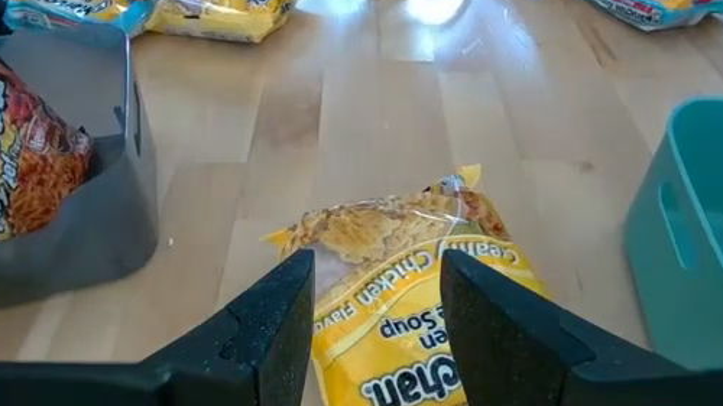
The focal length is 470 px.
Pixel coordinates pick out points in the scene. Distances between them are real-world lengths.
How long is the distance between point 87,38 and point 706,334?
0.354m

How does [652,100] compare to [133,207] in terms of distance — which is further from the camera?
[652,100]

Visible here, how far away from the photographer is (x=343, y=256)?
0.223m

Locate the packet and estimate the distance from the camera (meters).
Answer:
(408,260), 0.229 meters

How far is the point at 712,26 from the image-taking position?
1.473 ft

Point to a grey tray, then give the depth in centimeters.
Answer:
[83, 246], 22.0 centimeters

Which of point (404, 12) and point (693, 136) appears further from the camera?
point (404, 12)

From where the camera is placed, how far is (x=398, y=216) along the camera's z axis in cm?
24.2

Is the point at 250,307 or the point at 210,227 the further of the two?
the point at 210,227

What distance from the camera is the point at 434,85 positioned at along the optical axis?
1.232ft

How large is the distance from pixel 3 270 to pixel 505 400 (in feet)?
0.783

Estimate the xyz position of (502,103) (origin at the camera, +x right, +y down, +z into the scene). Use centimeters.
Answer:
(10.8, -7.7, 36.6)

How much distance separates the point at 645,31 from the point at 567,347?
1.513 feet

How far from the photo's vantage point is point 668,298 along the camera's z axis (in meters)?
0.227

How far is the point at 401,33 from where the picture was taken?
0.423 metres

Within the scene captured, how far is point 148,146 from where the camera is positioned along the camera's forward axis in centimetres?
28.8

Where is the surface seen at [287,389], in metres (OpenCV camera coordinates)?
(-0.012, 0.030, 0.076)

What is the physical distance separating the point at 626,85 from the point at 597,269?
19.0 cm

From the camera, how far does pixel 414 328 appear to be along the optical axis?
20.8cm
